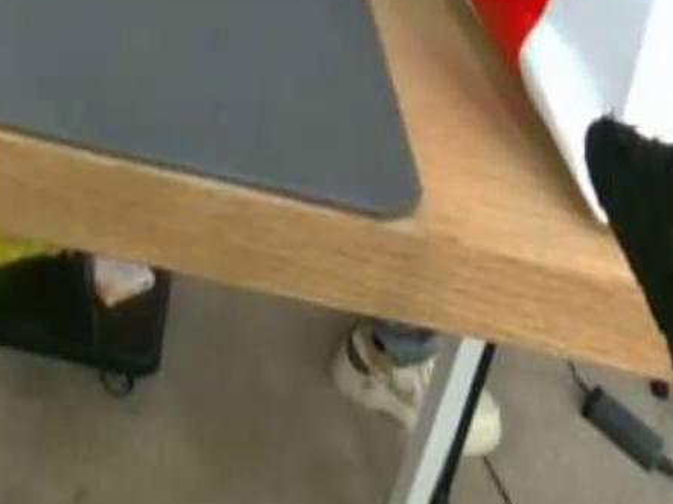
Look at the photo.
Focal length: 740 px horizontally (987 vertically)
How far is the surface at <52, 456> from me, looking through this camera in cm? 107.1cm
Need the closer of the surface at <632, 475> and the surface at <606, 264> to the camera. The surface at <606, 264>
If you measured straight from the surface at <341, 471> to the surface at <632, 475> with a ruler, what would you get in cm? 55.1cm
